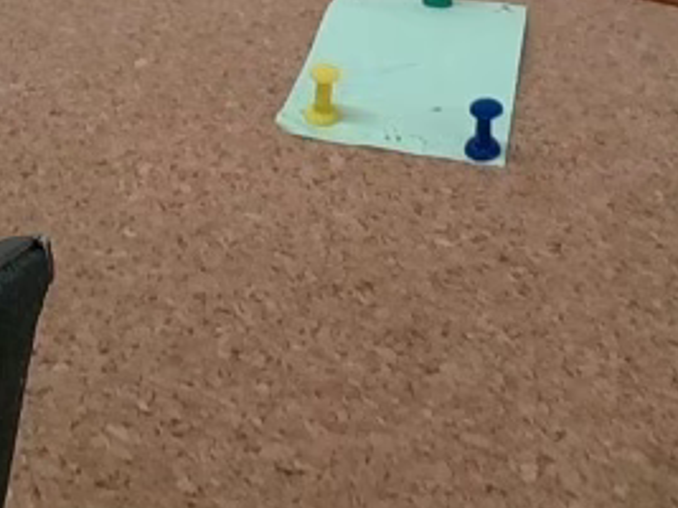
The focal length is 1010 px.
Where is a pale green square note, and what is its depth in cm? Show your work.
Position in the image: (410, 69)
Edge pixels: (309, 58), (513, 87)
Size in the image = sqrt((513 - 309)^2 + (87 - 58)^2) = 206 px
Real size ≈ 5.0 cm
Depth = focal length * real size / size in the image = 1010 * 5.0 / 206 = 24.5 cm
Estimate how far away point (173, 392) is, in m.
0.161
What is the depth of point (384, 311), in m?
0.176
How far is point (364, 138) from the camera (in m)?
0.220
